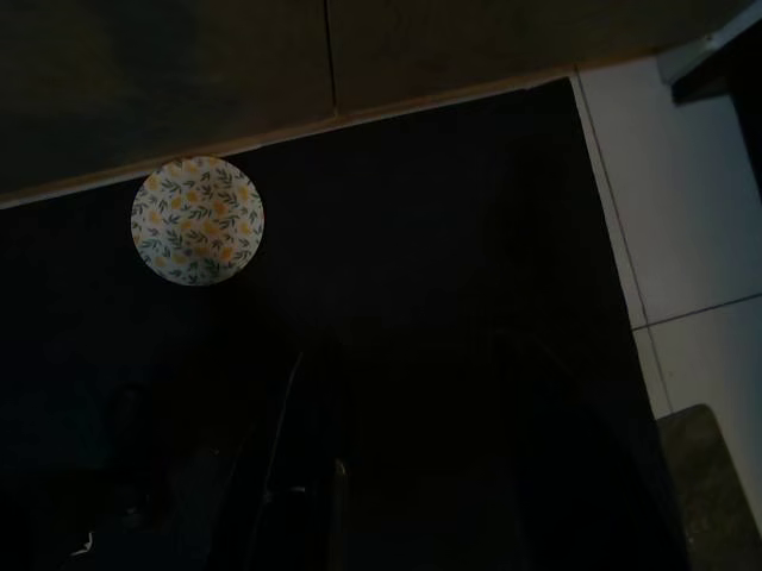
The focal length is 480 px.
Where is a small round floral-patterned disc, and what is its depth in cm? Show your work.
Location: (197, 208)
Endpoints: (131, 221), (263, 221)
Size in pixels = 263 - 131 = 132 px
Real size ~ 19.0 cm
Distance = focal length * real size / size in pixels = 480 * 19.0 / 132 = 69.1 cm
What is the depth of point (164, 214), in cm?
69.7
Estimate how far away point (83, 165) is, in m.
0.600
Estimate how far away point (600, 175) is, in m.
0.744
